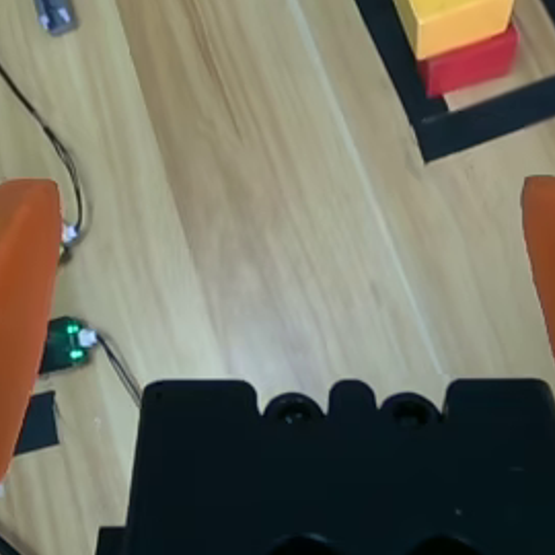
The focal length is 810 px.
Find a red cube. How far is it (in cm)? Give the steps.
Location: (488, 60)
Edge pixels: (425, 83), (516, 45)
Apparent size = √((516 − 425)² + (83 − 45)²) = 99 px
True size ≈ 4.3 cm
Distance from the camera = focal length × true size ÷ apparent size = 810 × 4.3 ÷ 99 = 35.2 cm
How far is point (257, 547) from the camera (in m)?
0.067
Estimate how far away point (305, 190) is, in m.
0.385
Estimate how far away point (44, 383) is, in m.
0.380
